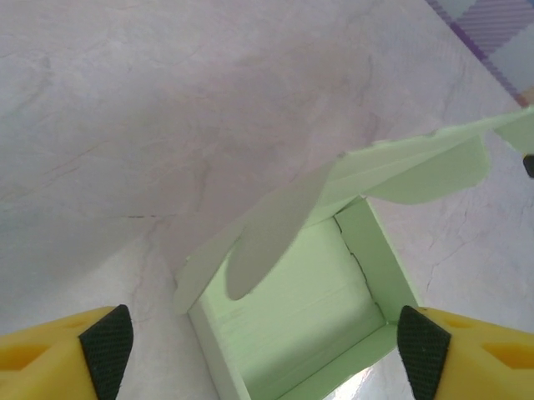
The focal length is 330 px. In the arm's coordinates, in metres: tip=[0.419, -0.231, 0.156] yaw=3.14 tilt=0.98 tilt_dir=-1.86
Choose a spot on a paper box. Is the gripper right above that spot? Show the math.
Paper box: pixel (294, 296)
Spot straight below the gripper: (181, 347)
Gap right in the picture ≈ 0.081 m
Gap up in the picture ≈ 0.036 m
Picture right, in the arm's axes = (cos(yaw), sin(yaw)) = (cos(3.14), sin(3.14)) = (-1.000, 0.002)
Picture up, in the arm's axes = (-sin(yaw), cos(yaw)) = (-0.002, -1.000)
Move = gap right × picture right + gap up × picture up = 0.081 × (-1.000, 0.002) + 0.036 × (-0.002, -1.000) = (-0.081, -0.036) m
Target = tip + move = (0.419, -0.231) + (-0.081, -0.036) = (0.338, -0.267) m
Length of the move = √((-0.081)² + (-0.036)²) = 0.089 m
Lined up (within 0.02 m)? 0.089 ≥ 0.02, so no
